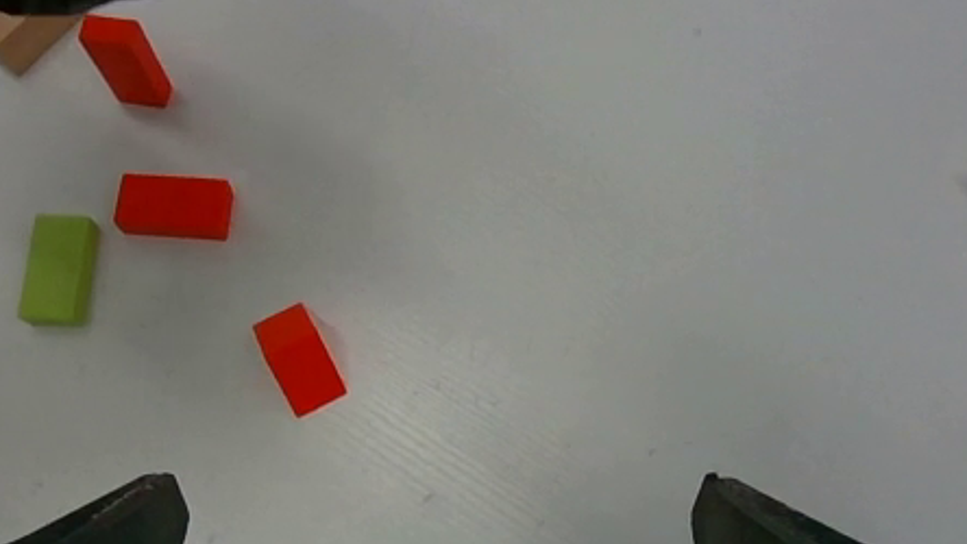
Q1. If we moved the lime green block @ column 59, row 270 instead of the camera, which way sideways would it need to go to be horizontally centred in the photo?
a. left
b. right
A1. b

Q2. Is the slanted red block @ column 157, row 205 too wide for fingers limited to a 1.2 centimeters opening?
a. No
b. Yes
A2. b

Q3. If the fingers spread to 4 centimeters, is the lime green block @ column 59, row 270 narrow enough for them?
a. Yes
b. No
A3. a

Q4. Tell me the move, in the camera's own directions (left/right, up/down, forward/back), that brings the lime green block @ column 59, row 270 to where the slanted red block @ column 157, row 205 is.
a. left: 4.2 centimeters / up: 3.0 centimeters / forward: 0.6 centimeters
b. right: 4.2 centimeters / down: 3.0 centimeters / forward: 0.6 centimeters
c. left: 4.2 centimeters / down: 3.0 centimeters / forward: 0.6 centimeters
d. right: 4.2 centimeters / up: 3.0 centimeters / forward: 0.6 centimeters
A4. d

